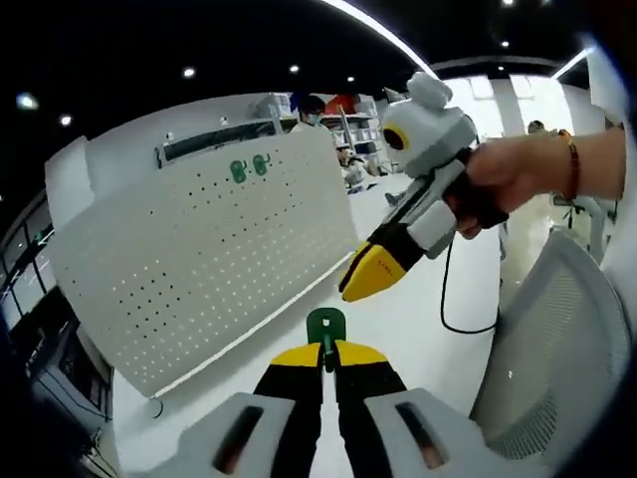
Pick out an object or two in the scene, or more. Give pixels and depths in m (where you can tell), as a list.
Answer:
- white perforated mounting plate (208,259): 0.343 m
- green hook assembly (325,325)
- black cable (442,304)

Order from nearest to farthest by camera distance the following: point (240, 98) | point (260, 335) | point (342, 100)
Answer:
point (260, 335) → point (240, 98) → point (342, 100)

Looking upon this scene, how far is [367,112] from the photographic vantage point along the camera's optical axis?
3.99 meters

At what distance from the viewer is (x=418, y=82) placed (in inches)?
4.43

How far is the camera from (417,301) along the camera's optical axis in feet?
1.21

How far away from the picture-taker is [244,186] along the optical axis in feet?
1.25

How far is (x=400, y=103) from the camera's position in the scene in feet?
0.43

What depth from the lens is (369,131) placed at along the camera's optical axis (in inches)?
151.11

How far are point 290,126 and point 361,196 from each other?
2.34 meters

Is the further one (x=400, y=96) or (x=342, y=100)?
(x=342, y=100)

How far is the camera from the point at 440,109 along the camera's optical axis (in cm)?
12.0

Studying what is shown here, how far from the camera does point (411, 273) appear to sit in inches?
17.84

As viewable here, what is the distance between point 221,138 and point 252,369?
2821 mm

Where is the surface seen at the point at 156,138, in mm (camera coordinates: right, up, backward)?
(-2121, 1334, -1786)

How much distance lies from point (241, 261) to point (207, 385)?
0.26 metres

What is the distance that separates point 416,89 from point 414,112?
0.065 feet

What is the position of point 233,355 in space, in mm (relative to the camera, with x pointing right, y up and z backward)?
(-183, -225, -356)

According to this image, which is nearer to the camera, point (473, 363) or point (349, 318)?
point (473, 363)
